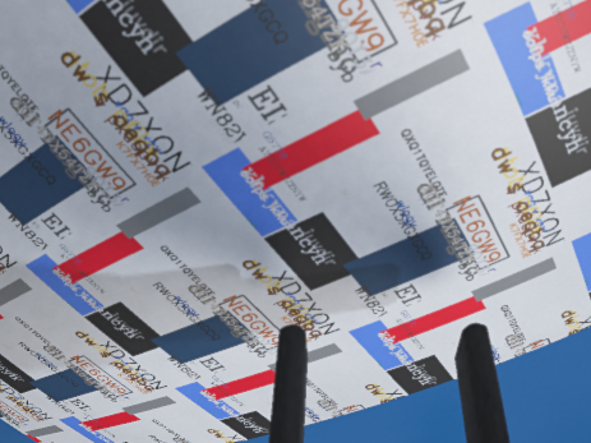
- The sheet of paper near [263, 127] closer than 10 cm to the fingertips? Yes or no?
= yes
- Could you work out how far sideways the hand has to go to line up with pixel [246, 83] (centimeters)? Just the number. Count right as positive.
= -3
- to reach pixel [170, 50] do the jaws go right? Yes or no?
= no
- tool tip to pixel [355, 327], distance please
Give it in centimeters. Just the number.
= 3
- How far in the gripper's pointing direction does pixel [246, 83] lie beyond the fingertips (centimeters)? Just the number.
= 2
